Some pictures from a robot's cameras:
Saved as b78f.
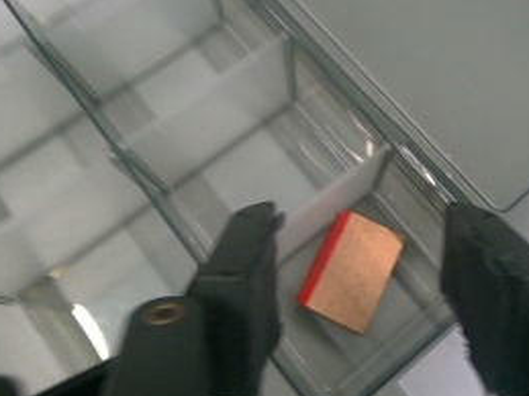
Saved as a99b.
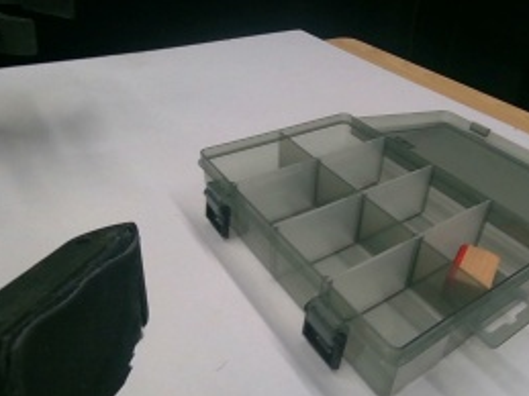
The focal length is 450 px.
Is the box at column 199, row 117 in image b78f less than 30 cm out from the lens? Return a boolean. True
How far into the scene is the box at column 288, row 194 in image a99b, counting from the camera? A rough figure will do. 31 cm.
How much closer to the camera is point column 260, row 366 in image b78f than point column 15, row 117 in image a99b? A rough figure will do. 37 cm.
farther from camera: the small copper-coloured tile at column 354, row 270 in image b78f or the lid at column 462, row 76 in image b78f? The lid.
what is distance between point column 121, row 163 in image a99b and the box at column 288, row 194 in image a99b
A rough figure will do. 16 cm.
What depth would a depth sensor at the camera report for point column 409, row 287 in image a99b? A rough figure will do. 25 cm.
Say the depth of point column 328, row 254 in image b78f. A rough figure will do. 14 cm.
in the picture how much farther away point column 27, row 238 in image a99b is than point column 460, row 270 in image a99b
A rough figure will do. 9 cm.
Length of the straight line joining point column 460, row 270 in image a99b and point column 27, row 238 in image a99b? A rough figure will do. 27 cm.
